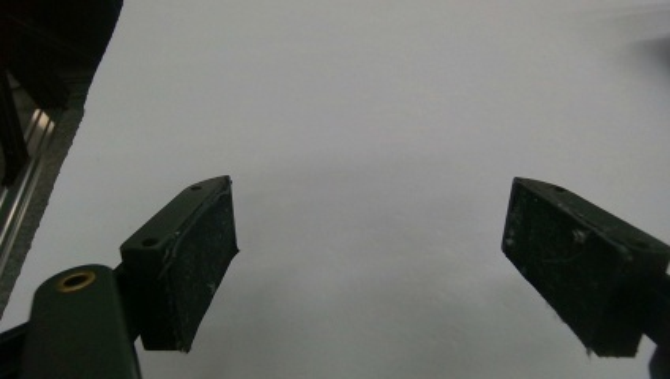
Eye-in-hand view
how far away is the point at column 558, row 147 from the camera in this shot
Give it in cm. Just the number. 17.3
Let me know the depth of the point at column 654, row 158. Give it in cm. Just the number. 16.9
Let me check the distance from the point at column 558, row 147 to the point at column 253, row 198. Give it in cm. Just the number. 15.3
